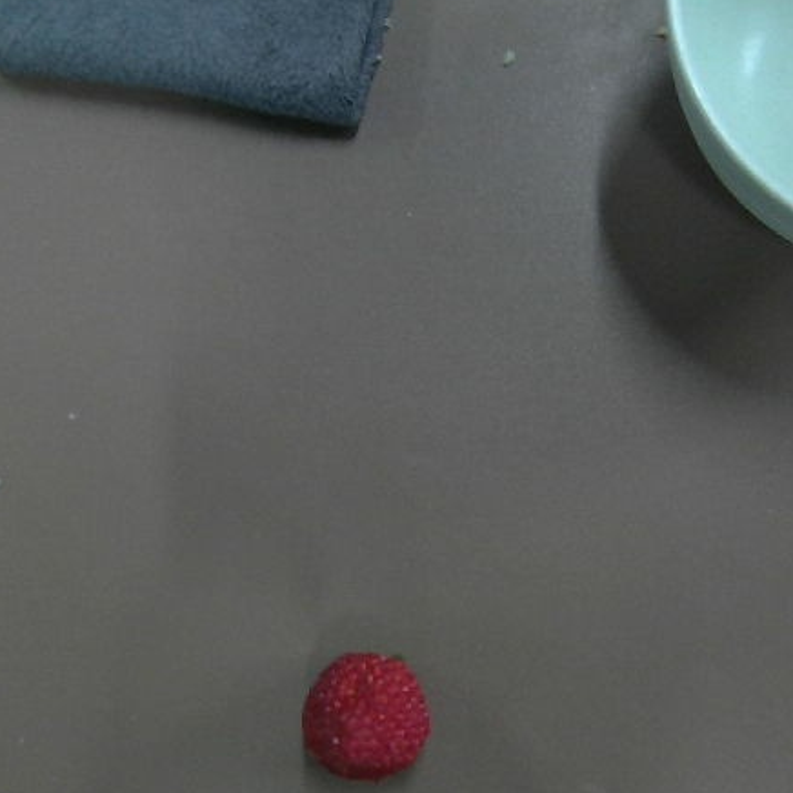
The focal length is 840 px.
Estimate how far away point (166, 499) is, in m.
0.238
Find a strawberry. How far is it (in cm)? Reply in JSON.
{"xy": [368, 715], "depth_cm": 19.9}
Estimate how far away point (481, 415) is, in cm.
23.7
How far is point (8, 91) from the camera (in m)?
0.256
